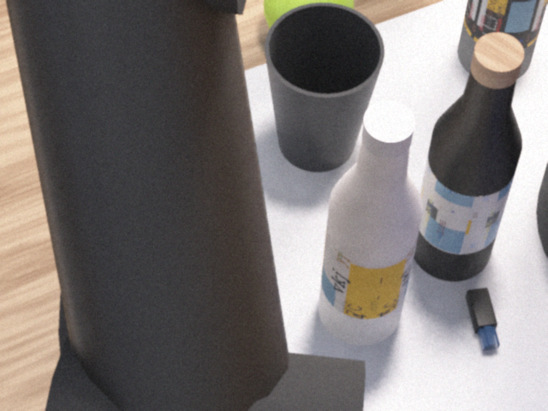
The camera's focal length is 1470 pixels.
Query: Along whichever side is longest, how long is the plug at pixel (483,318)? Reply in plain English.
Result: Somewhere around 4.7 cm.
Query: How wide should I open the fingers to get around the plug at pixel (483,318)? Reply in plain English.
Result: That'd be about 1.7 cm.
Query: Pick the nearer of the bottle at pixel (372,232) and the cup at pixel (322,66). Reply in plain English.
Result: I'd say the bottle.
